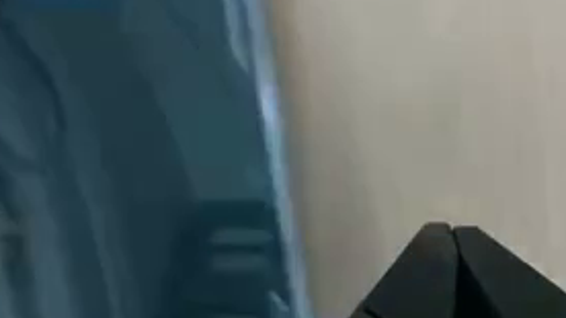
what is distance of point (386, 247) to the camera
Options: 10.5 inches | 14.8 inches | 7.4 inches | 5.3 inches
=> 5.3 inches
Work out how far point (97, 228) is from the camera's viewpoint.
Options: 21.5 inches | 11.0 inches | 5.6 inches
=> 5.6 inches
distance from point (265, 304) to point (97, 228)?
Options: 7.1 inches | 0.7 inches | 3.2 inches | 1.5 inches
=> 1.5 inches
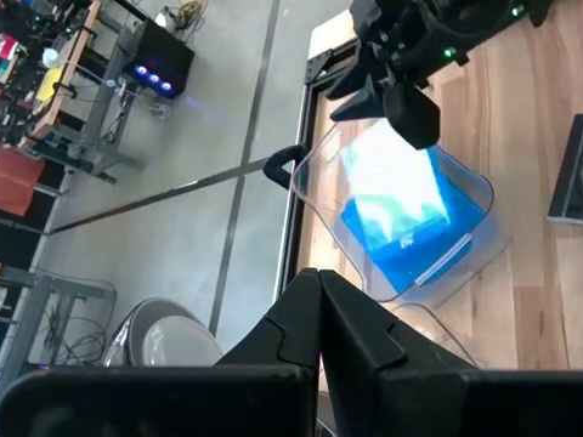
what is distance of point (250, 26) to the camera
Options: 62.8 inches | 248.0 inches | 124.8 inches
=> 124.8 inches
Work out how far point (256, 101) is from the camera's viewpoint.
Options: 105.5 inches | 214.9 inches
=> 105.5 inches
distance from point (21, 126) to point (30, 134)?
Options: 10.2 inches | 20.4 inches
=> 10.2 inches
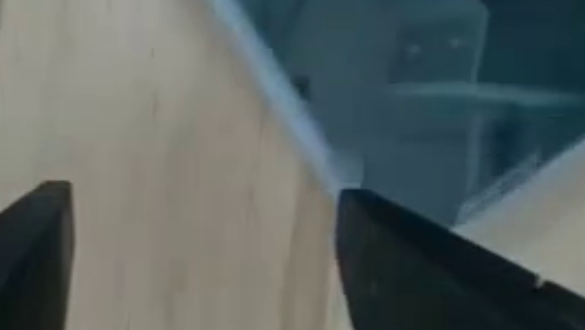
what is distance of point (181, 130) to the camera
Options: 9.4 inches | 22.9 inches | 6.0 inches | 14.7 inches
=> 6.0 inches
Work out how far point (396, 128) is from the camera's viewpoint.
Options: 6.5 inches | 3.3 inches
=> 6.5 inches
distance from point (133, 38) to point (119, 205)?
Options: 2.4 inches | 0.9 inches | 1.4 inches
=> 1.4 inches
